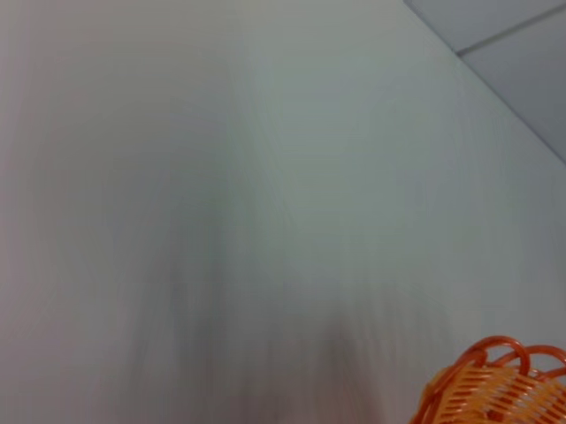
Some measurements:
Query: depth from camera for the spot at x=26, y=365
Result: 14.8 centimeters
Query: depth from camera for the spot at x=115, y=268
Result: 17.5 centimeters
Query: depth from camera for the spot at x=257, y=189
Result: 23.7 centimeters
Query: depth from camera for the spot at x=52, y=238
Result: 16.2 centimeters
